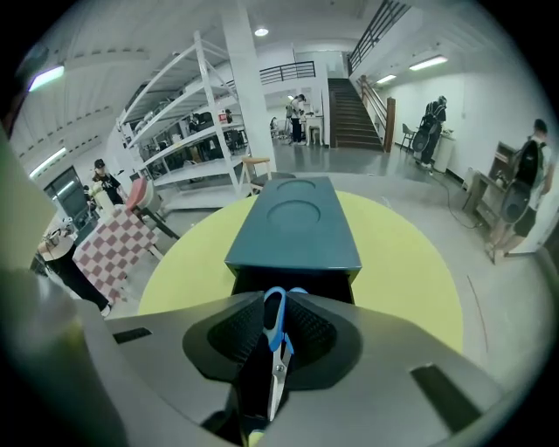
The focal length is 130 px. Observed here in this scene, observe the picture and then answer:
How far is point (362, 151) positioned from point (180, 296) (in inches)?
126.12

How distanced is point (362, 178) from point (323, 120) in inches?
85.48

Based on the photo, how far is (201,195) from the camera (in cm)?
188.2

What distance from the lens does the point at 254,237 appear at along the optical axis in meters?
0.163

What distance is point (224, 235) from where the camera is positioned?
287 millimetres

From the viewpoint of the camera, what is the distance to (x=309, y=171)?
1551mm

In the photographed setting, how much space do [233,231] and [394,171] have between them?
2.168 metres

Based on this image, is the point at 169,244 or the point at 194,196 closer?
the point at 169,244

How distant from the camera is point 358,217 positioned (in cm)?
26.0

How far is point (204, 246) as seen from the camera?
26.6 centimetres

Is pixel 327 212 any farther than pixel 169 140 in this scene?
No

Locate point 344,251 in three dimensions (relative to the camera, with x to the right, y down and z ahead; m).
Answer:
(0.070, 0.027, 0.128)

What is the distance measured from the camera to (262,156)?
60.24 inches

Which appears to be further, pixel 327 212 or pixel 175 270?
pixel 175 270

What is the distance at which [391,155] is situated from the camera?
6.468ft

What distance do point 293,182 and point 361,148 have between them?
3.174 meters

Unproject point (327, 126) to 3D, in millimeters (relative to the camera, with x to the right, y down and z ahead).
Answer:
(1066, -2157, 2363)

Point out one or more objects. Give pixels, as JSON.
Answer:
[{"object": "scissors", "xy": [274, 316]}]
